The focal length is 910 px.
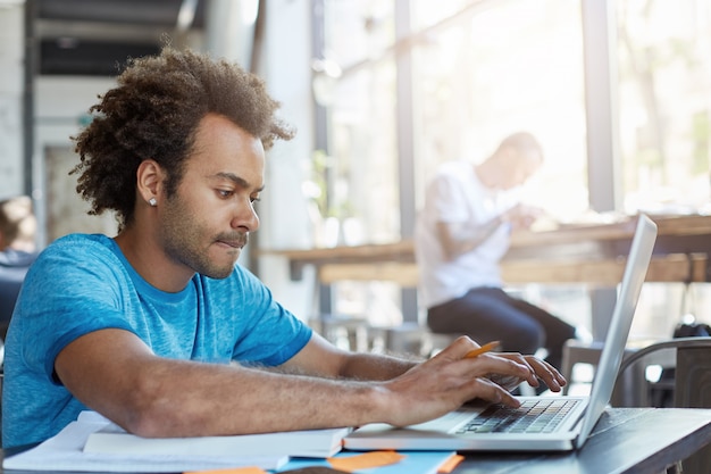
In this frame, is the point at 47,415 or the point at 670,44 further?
the point at 670,44

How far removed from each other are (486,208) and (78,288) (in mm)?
3079

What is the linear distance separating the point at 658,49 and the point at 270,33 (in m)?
3.86

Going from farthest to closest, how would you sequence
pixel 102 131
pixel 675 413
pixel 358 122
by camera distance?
pixel 358 122 → pixel 102 131 → pixel 675 413

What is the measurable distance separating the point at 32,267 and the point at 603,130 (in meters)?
3.34

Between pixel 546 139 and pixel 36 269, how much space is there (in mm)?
3667

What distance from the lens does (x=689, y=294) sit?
3865 mm

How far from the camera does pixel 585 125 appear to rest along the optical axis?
4.27m

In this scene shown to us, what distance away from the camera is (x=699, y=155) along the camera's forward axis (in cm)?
386

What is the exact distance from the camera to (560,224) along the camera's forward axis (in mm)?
3699

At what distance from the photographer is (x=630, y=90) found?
13.7 ft

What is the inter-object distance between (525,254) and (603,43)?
1.03 metres

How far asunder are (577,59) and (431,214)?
3.49ft

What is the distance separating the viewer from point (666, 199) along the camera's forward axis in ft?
12.7

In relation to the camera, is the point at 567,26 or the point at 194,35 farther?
the point at 194,35

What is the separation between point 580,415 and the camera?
3.59 ft

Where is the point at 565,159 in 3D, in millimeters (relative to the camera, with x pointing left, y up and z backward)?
(-1029, 379, -4492)

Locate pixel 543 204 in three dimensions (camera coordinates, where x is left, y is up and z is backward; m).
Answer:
(-0.97, 0.17, -4.70)

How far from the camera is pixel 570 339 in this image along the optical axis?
3959mm

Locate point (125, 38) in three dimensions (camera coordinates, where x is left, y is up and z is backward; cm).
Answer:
(277, 240, -1103)

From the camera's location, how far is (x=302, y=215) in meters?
7.15

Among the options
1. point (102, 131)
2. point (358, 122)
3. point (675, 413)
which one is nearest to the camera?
point (675, 413)

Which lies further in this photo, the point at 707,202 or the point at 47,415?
the point at 707,202
